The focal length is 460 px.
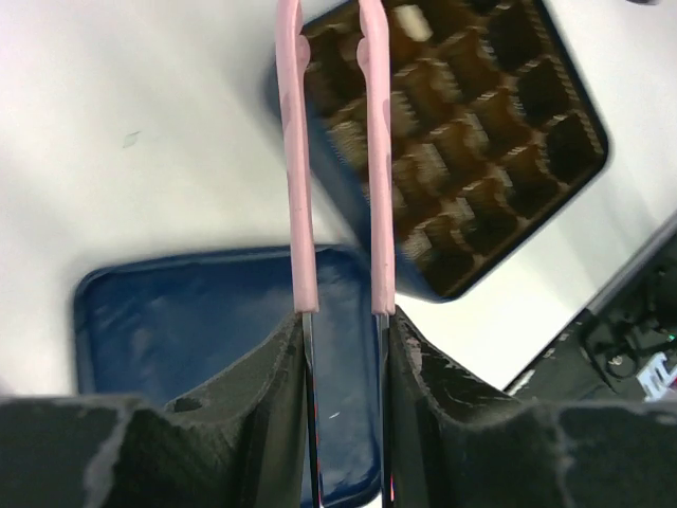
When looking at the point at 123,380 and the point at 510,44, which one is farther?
the point at 510,44

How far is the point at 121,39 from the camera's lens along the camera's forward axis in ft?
0.887

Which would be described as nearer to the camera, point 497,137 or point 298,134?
point 298,134

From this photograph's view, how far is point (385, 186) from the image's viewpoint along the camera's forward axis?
0.419ft

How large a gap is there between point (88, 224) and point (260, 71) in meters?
0.141

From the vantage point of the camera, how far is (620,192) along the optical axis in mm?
399

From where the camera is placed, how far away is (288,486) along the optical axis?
0.291 feet

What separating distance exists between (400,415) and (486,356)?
29.0 centimetres

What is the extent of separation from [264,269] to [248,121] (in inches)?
3.76

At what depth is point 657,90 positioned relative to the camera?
410mm

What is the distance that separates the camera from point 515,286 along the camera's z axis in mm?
366

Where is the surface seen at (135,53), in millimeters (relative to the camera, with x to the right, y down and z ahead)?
(-120, -119, 273)

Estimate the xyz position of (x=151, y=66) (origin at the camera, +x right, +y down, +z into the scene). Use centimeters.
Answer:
(-11.2, -11.2, 27.6)

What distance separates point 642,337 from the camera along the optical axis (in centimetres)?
39.9

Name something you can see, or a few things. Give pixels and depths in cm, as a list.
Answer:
- blue lid (203, 318): 28.7 cm

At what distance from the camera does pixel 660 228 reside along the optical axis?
1.370 feet

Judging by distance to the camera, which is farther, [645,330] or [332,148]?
[645,330]

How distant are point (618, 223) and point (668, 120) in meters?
0.116
